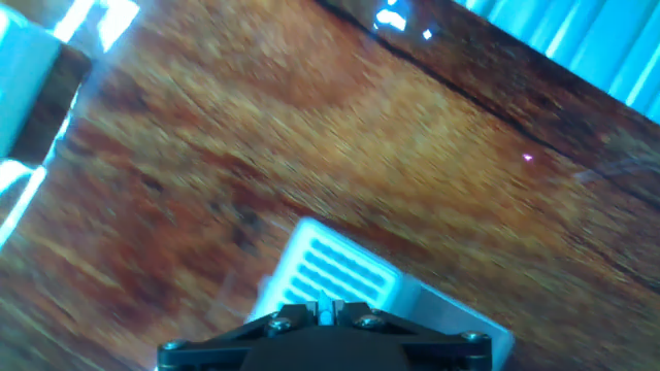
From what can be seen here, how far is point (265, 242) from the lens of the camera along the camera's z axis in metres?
0.404

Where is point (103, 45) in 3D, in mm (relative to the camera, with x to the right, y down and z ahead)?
(-200, -118, 408)

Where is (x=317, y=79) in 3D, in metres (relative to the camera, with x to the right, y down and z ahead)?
(-0.014, -0.088, 0.405)

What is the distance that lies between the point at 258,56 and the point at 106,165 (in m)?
0.162

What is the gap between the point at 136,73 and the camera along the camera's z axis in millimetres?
408

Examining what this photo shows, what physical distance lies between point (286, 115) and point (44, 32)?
0.211m

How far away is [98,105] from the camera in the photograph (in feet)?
1.337

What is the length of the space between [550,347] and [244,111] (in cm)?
33.1

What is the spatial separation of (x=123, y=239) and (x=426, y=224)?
0.862 ft

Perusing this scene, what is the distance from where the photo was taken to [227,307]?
40.3 centimetres

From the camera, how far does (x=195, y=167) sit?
0.406 meters

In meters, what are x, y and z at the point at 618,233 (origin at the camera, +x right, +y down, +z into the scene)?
(0.243, 0.045, 0.400)

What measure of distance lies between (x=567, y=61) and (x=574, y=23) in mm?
34

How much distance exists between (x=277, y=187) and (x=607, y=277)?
0.960ft

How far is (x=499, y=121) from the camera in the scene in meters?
0.403

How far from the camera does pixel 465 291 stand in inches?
15.77

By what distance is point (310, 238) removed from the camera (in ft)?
1.150

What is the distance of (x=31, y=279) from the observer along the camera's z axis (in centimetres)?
40.5
